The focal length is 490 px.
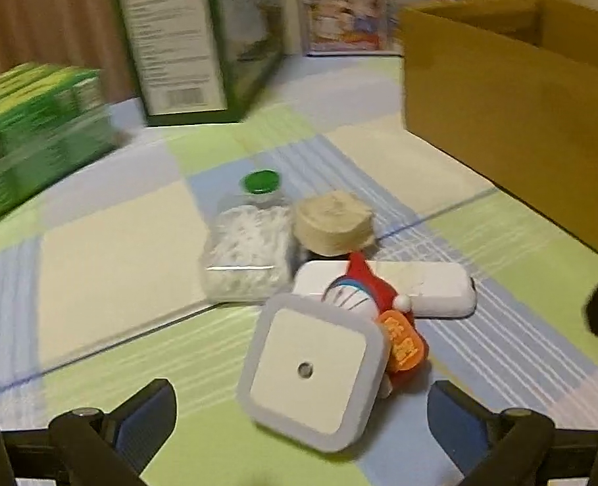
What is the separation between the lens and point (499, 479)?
0.07 m

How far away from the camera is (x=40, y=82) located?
483 millimetres

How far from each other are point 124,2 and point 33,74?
0.515 feet

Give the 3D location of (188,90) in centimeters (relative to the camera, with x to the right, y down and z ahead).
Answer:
(-12.4, -17.2, 52.7)

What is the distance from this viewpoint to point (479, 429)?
10.2cm

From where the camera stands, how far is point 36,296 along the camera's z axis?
0.34 metres

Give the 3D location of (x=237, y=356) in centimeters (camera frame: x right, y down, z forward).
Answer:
(-3.6, 6.6, 28.3)

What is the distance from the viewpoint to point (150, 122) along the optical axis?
563mm

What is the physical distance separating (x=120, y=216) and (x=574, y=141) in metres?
0.37

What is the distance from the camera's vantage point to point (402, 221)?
14.55 inches

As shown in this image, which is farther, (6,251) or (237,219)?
(6,251)

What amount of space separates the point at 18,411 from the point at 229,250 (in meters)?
0.17

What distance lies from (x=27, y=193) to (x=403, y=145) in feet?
1.26

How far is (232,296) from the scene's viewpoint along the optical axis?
0.31 metres

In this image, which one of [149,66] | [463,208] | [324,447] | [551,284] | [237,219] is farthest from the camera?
[149,66]

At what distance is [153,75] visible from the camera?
0.52 meters

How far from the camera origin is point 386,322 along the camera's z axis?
0.24 meters

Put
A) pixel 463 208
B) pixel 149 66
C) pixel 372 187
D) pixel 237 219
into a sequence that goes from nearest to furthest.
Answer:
pixel 237 219, pixel 463 208, pixel 372 187, pixel 149 66

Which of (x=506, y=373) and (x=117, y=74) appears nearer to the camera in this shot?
(x=506, y=373)

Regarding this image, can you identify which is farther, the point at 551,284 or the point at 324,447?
the point at 551,284

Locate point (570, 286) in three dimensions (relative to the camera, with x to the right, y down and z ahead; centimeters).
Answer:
(18.2, 2.7, 29.4)

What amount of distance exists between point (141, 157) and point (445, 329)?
1.208ft

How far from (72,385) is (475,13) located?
1.589ft
